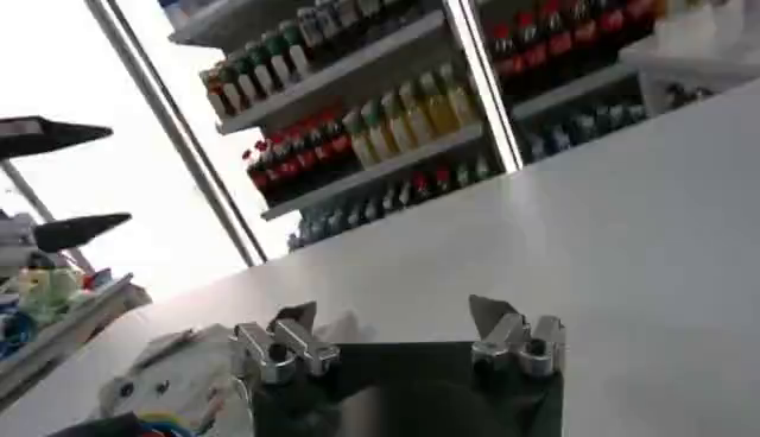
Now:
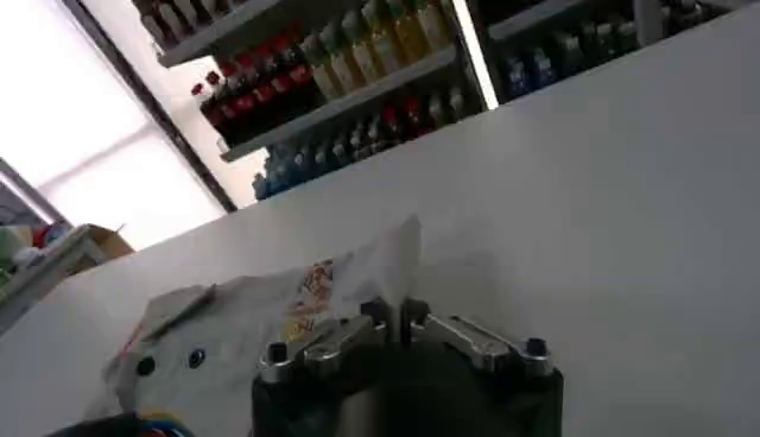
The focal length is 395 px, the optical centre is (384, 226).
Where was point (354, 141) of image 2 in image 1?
[386, 205]
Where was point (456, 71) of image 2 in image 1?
[484, 146]
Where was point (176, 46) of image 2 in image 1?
[232, 117]
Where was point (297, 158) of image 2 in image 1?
[330, 219]
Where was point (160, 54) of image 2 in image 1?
[218, 123]
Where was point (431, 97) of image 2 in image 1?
[459, 167]
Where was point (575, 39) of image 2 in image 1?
[590, 118]
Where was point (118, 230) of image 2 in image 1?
[146, 286]
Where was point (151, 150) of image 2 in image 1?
[194, 208]
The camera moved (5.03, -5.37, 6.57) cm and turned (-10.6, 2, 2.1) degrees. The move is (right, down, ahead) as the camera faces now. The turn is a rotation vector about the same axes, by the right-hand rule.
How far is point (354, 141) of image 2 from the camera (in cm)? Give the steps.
In image 1: (386, 205)
Lens distortion: small
Corrected for the turn = (386, 205) rotated by (10.6, -2, -2.1) degrees = (370, 130)
Parallax in x = 370 − 354 = 16 px
Pixels from centre = 370 − 384 = -14 px
Depth = (focal length × move right − pixels from centre × move ahead) ÷ parallax = (395 × 5.03 − (-14) × 6.57) ÷ 16 = (1986.85 − (-91.98)) ÷ 16 = 2078.83 ÷ 16 = 129.9 cm
